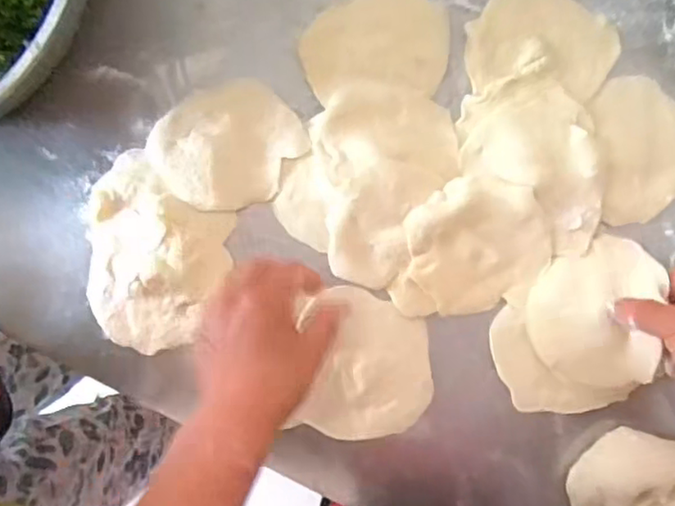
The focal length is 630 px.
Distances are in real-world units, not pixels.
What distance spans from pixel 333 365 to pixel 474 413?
0.366 feet

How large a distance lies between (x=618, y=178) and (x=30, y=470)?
0.613 metres

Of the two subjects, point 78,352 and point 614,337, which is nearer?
point 614,337

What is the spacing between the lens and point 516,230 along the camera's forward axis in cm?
46.3

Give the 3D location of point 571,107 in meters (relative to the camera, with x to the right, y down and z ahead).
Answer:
(0.174, -0.108, 0.470)

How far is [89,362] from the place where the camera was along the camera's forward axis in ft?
1.646

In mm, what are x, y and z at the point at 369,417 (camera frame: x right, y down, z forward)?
(23, 122, 468)

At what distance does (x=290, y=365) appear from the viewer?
38.8cm

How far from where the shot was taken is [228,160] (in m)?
0.484

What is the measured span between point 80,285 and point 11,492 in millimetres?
245

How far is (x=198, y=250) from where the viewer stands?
0.483 meters

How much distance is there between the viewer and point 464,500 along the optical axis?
0.472 m

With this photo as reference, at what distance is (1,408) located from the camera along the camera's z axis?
1.822 feet

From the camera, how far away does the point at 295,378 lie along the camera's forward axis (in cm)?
38.9

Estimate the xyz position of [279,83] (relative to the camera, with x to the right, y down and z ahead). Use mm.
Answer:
(-45, -134, 497)

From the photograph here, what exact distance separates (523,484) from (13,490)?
1.538 feet

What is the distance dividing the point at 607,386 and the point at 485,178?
0.568 feet

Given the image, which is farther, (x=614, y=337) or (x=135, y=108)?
(x=135, y=108)

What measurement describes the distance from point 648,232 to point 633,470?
0.561ft

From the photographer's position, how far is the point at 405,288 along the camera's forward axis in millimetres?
476
